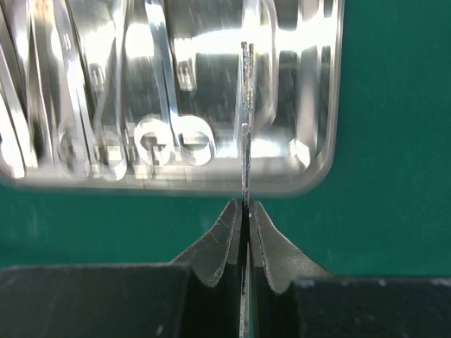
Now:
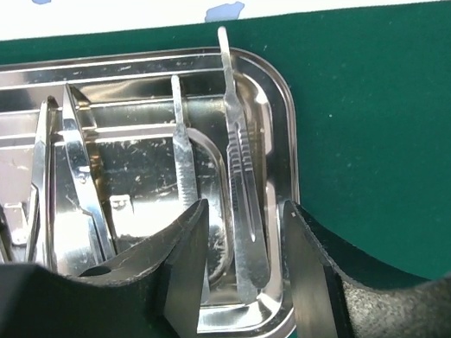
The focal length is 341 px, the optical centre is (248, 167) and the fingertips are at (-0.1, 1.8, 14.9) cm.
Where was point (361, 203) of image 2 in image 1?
[392, 61]
